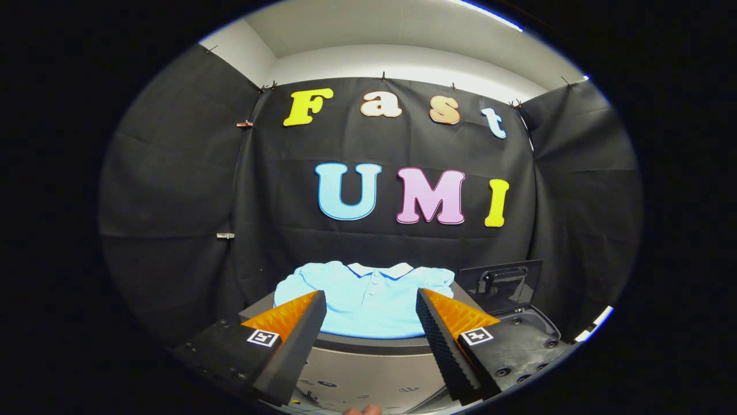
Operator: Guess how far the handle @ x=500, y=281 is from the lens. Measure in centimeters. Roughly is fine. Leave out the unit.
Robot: 46
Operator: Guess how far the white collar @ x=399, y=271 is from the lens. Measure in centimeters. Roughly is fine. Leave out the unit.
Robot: 42
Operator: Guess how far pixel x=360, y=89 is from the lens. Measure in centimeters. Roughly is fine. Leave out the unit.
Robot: 90
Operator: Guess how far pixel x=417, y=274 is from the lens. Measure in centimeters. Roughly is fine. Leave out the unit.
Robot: 39
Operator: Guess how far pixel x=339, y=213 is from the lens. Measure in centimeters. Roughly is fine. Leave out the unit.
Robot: 92
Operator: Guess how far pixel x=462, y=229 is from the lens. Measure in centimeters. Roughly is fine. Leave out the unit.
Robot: 92
